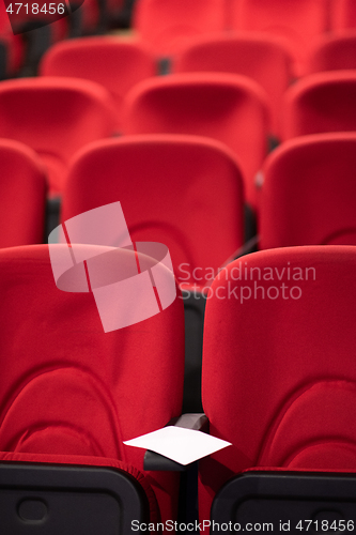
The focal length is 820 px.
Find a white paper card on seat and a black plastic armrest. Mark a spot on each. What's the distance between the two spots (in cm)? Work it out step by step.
White paper card on seat: pixel (179, 444), depth ≈ 164.4 cm
Black plastic armrest: pixel (166, 462), depth ≈ 158.9 cm
Offset across the image ≈ 3.4 cm
Depth offset = 164.4 - 158.9 = 5.5 cm
Distance = √(offset across the image² + depth offset²) = √(3.4² + 5.5²) = 6.5 cm
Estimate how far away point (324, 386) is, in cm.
181.9
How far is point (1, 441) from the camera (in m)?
1.90
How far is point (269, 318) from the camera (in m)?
1.84
